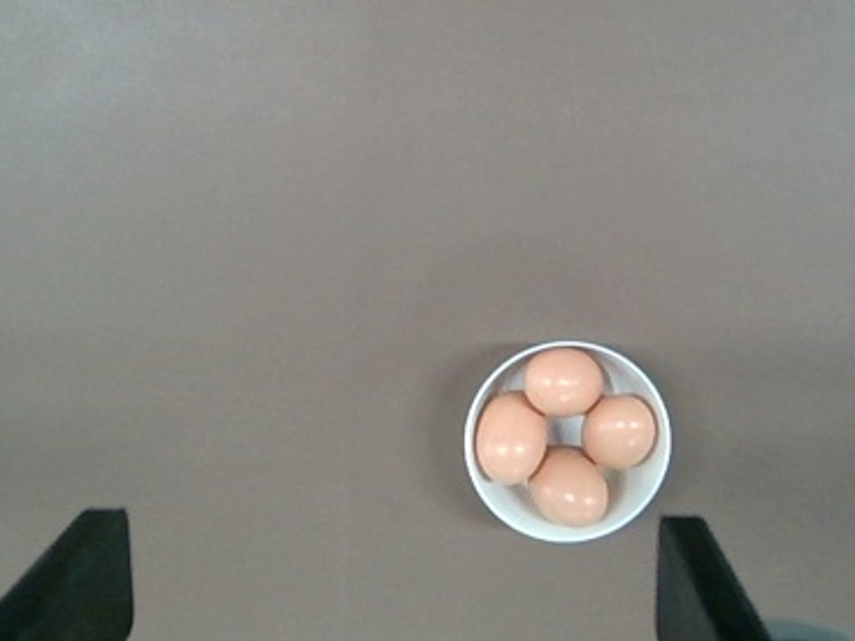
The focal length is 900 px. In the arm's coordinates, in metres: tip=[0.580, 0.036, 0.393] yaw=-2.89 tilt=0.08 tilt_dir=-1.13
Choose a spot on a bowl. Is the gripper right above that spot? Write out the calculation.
Bowl: at (565, 447)
Where the gripper would land: (447, 278)
Error right in the image ~ 0.070 m
Error up in the image ~ -0.100 m
Image right, in the arm's axes = (cos(yaw), sin(yaw)) = (cos(-2.89), sin(-2.89)) = (-0.969, -0.249)
Image up, in the arm's axes = (-sin(yaw), cos(yaw)) = (0.249, -0.969)
Move = error right * image right + error up * image up = 0.070 * (-0.969, -0.249) + (-0.100) * (0.249, -0.969) = (-0.093, 0.079) m
New position = tip + move = (0.580, 0.036) + (-0.093, 0.079) = (0.487, 0.115) m
Distance to move = sqrt((-0.093)**2 + 0.079**2) = 0.122 m
Lined up (within 0.02 m)? 0.122 >= 0.02, so no
